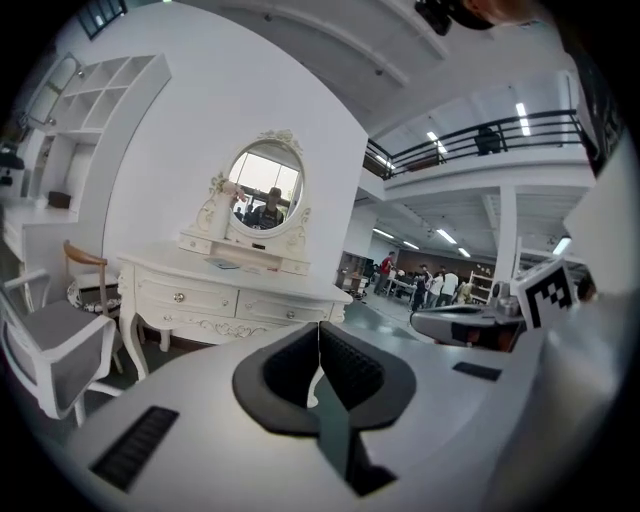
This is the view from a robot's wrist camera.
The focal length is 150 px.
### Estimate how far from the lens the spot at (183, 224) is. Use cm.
65 cm.

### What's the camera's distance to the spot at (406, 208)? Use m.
3.69 m.

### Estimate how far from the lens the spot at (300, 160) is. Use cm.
87 cm.

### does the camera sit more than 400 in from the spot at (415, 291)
No.

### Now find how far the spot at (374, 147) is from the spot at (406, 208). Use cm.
181 cm.

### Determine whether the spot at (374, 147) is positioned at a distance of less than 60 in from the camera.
No.

